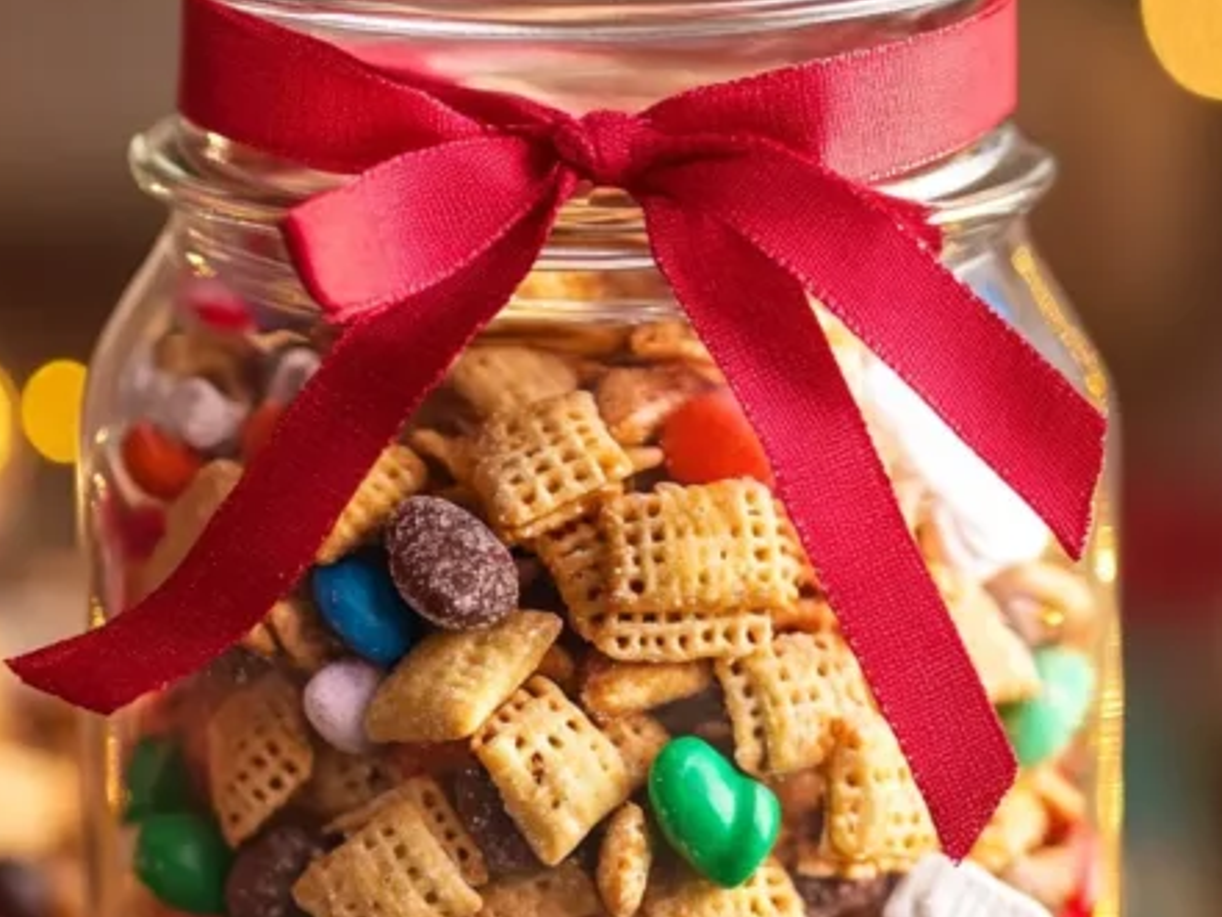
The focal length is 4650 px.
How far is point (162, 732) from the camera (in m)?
0.45
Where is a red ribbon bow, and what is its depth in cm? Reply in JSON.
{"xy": [730, 281], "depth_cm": 42.5}
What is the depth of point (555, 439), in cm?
42.0
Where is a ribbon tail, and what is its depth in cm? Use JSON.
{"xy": [840, 513], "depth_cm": 41.9}
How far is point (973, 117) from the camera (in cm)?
44.3
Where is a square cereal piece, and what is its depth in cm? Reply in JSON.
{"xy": [641, 624], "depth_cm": 41.8}
